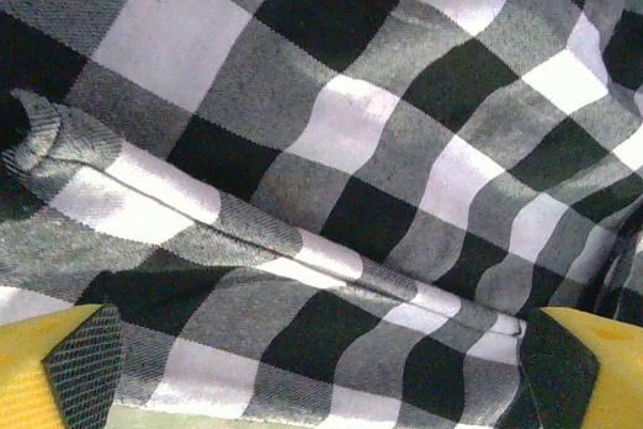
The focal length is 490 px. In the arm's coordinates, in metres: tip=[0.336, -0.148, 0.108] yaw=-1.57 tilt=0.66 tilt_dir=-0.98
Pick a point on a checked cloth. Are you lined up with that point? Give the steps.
Checked cloth: at (329, 112)
Where the gripper would land if lowered vertically: (208, 214)
Offset right in the image: about 0.058 m
Offset up in the image: about 0.027 m
Image right, in the arm's axes = (cos(yaw), sin(yaw)) = (cos(-1.57), sin(-1.57)) = (0.001, -1.000)
Image up, in the arm's axes = (-sin(yaw), cos(yaw)) = (1.000, 0.001)
Move = offset right * image right + offset up * image up = 0.058 * (0.001, -1.000) + 0.027 * (1.000, 0.001) = (0.027, -0.058) m
Target = tip + move = (0.336, -0.148) + (0.027, -0.058) = (0.363, -0.206) m
Length of the move = sqrt(0.027^2 + (-0.058)^2) = 0.064 m
Lined up (within 0.02 m)? 0.064 >= 0.02, so no
